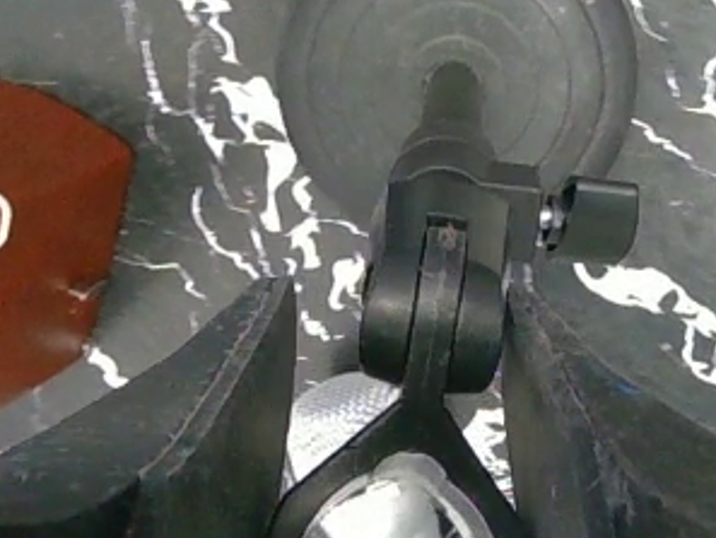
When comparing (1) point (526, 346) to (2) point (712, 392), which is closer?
(1) point (526, 346)

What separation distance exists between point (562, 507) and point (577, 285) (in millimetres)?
245

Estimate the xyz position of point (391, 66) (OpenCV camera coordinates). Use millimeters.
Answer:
(11, -65, 301)

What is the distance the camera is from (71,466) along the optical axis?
0.079 meters

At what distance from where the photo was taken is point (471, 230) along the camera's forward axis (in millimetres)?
152

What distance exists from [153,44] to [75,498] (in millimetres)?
298

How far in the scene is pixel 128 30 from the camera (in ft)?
1.134

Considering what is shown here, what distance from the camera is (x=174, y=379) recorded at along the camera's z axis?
0.104 metres

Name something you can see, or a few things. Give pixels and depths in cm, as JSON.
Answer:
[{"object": "clip", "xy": [435, 310], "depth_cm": 13.8}]

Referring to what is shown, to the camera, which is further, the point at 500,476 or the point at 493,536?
the point at 500,476

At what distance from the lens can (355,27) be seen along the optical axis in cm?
29.9

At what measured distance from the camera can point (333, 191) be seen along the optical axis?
1.065 feet

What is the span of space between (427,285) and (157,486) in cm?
7.3

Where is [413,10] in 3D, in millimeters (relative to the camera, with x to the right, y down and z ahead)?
(18, -82, 294)

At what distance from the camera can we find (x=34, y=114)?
1.148 feet

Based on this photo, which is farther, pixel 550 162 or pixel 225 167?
pixel 225 167

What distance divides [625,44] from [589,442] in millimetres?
230

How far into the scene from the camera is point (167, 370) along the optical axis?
108 mm
